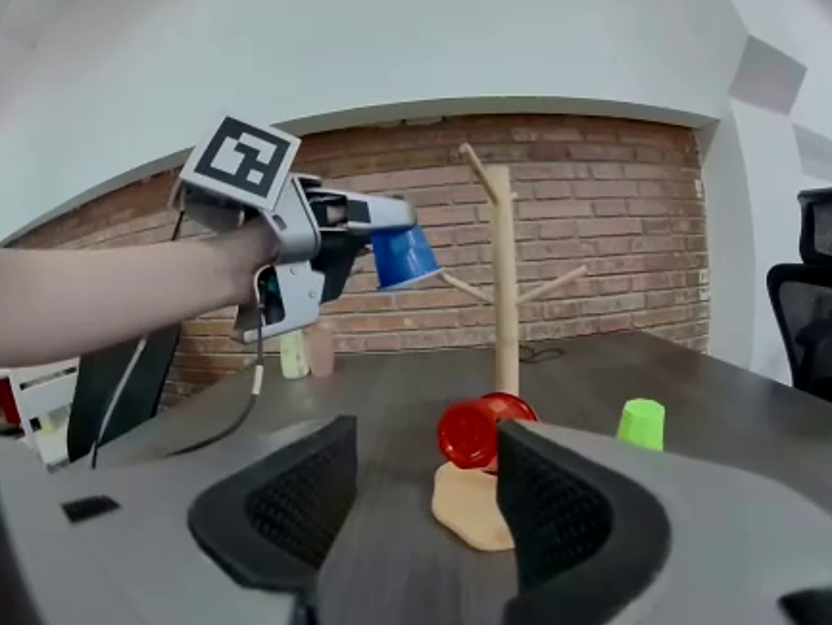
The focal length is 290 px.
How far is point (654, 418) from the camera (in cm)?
25.2
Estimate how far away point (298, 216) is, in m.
0.19
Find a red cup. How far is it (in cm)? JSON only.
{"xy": [467, 425], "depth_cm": 19.0}
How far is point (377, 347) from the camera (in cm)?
84.8
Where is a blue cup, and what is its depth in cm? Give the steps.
Position in the image: (404, 254)
Edges: (374, 262), (433, 252)
Apparent size = √((433 − 374)² + (262 − 252)²) = 60 px
Physical size ≈ 5.9 cm
Distance = focal length × physical size / apparent size = 290 × 5.9 / 60 = 28.5 cm
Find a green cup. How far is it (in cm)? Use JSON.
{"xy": [642, 418], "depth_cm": 25.8}
